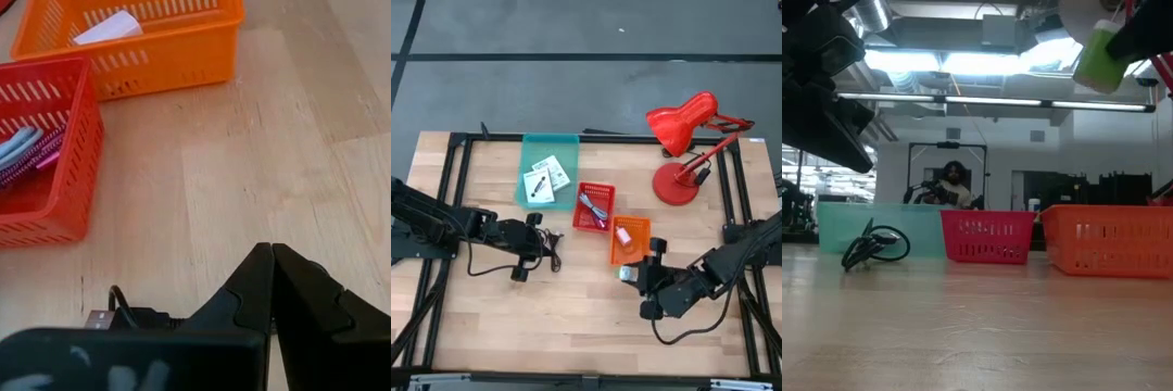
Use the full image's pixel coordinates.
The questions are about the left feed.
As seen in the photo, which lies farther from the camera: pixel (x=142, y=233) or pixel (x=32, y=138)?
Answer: pixel (x=32, y=138)
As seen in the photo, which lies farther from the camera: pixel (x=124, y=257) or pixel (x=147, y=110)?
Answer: pixel (x=147, y=110)
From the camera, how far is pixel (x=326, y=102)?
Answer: roughly 0.241 metres
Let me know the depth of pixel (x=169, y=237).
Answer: roughly 0.213 metres
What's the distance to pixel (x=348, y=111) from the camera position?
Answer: roughly 0.234 metres
